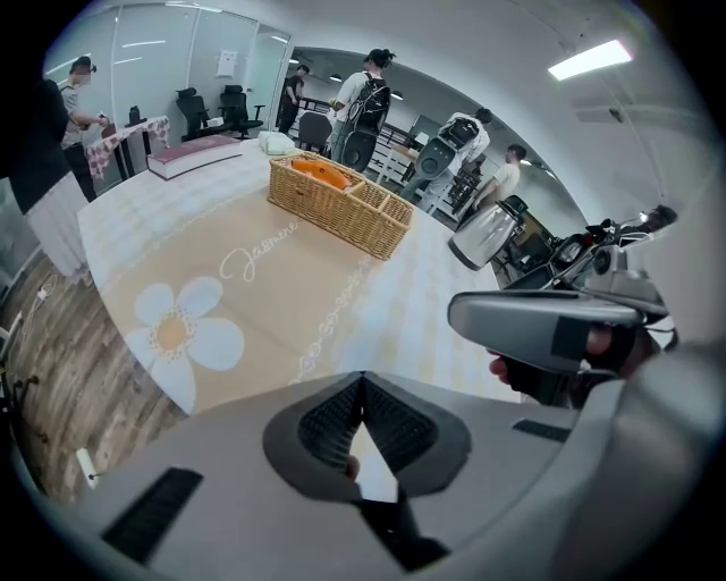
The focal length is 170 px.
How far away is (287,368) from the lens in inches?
6.88

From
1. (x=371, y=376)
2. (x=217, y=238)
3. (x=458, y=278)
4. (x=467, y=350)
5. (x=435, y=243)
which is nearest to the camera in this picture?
(x=371, y=376)

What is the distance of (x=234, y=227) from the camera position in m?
0.25

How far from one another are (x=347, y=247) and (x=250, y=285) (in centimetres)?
18.9

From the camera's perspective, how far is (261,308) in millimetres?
201

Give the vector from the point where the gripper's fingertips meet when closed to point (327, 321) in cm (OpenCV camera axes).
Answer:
(-5.7, -1.0, 11.7)

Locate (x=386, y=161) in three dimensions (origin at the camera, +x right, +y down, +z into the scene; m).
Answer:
(0.323, -1.804, 2.075)

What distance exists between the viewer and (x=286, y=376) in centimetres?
17.0

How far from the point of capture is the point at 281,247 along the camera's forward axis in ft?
0.88

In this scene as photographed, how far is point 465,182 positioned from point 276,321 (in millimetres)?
4189

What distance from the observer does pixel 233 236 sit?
240 millimetres

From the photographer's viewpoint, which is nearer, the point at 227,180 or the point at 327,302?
the point at 327,302

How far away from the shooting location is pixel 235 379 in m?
0.14

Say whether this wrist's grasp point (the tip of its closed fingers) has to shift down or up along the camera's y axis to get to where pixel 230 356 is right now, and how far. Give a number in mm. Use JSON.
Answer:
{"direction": "down", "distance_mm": 21}

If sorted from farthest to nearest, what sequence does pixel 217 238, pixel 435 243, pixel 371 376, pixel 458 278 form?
pixel 435 243 → pixel 458 278 → pixel 217 238 → pixel 371 376

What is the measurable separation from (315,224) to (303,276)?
13.8 centimetres

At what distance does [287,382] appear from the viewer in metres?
0.17

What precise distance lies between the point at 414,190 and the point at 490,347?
2482 millimetres

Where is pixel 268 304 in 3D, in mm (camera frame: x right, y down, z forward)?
(-124, 20, 207)

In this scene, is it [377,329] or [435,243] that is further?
[435,243]

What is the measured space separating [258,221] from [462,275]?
525mm

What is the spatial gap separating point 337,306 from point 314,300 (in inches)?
1.34

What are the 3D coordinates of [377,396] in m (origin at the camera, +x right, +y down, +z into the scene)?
(0.008, 0.062, 0.089)

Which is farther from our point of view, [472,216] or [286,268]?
[472,216]

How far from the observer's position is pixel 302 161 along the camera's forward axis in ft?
1.01

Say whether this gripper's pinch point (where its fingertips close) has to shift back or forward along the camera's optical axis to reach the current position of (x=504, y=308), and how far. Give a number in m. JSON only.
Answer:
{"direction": "back", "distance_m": 0.041}

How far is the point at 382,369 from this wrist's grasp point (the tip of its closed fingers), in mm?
122
